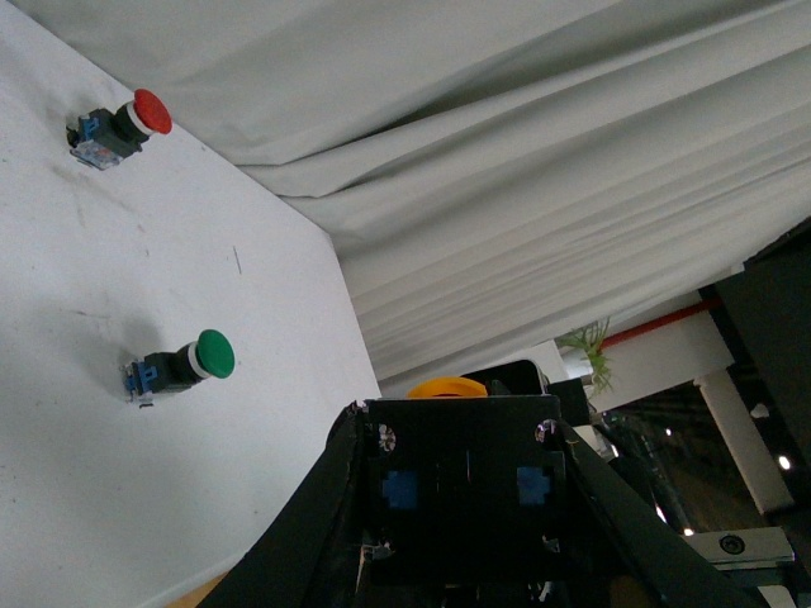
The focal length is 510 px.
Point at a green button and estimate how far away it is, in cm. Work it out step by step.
Position in the image: (216, 354)
Endpoints: (199, 338), (232, 371)
Apparent size = sqrt((232 - 199)**2 + (371 - 338)**2) = 47 px
True size ~ 3.5 cm
Distance from the camera = focal length * true size / apparent size = 510 * 3.5 / 47 = 38.0 cm
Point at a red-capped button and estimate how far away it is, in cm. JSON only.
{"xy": [150, 108], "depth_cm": 40.8}
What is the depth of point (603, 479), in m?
0.08
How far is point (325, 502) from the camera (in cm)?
7.4
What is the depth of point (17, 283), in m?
0.32
